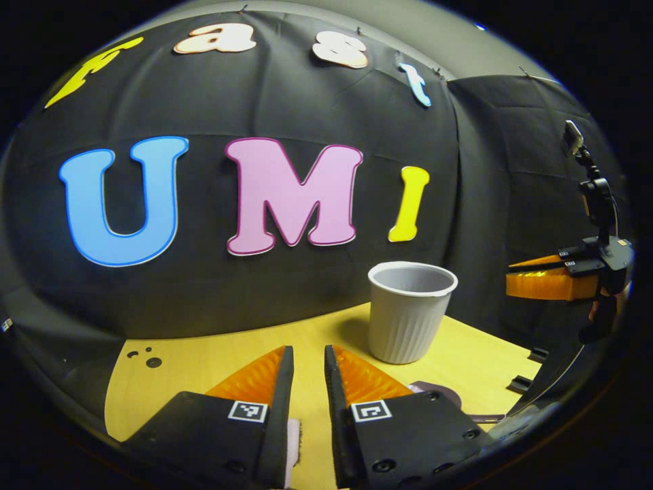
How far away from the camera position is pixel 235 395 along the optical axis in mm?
74

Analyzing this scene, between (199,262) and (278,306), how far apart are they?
26.1 centimetres

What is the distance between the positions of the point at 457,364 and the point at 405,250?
1.567ft

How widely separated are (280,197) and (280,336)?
0.442 m

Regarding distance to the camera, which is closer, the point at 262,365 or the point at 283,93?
the point at 262,365

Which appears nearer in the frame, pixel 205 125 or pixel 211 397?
pixel 211 397

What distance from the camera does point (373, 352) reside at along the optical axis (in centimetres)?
49.5

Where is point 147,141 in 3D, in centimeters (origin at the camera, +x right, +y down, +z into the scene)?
(-34.1, -23.7, 27.0)

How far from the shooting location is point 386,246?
0.697 m

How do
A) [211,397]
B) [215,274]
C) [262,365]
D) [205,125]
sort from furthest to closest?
[215,274] > [205,125] > [262,365] > [211,397]

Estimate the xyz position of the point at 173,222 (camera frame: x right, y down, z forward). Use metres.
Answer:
(-0.309, -0.054, 0.361)

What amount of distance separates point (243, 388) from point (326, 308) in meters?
0.602

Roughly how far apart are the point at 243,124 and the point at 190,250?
326mm

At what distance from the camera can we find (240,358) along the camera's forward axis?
0.465 metres

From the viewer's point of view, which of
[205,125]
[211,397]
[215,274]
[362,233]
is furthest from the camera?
[362,233]

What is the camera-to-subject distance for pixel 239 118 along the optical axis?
13.96 inches

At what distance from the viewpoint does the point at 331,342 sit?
0.557 m

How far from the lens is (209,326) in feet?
1.572

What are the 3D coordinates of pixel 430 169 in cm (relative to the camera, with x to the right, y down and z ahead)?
(39.4, -31.6, 70.5)

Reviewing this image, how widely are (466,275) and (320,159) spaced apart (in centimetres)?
86.0

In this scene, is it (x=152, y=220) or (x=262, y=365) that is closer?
(x=262, y=365)

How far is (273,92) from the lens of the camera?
0.365 metres

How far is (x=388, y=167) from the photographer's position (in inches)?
23.51
